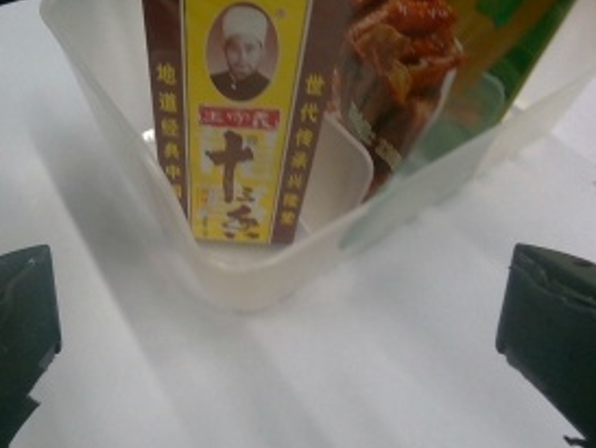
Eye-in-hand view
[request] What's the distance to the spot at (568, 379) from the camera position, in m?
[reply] 0.078m
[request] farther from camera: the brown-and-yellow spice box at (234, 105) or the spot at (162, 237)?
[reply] the spot at (162, 237)
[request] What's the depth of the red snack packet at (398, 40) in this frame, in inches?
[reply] 7.0in
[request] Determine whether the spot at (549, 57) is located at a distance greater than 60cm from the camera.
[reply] no
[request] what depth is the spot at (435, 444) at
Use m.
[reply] 0.179m
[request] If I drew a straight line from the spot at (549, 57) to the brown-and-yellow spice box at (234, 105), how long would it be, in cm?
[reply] 19.8cm
